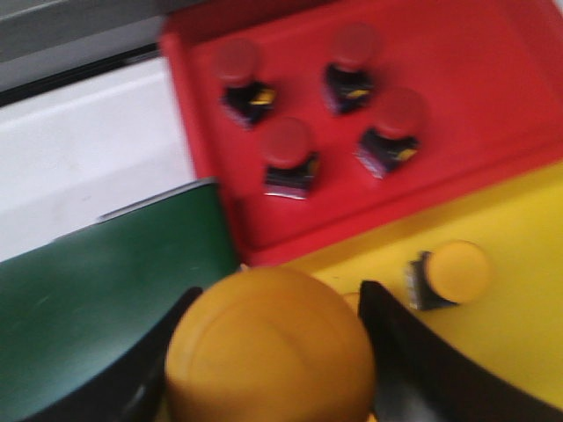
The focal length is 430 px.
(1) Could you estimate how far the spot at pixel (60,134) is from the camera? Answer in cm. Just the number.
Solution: 39.3
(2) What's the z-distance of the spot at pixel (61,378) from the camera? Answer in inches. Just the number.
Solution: 10.3
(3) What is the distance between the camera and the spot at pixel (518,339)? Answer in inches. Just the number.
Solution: 12.5
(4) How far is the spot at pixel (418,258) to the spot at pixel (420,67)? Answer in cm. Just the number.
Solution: 17.5
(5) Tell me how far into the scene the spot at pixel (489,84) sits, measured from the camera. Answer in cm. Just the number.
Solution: 38.2
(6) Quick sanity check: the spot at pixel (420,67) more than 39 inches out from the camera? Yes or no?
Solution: no
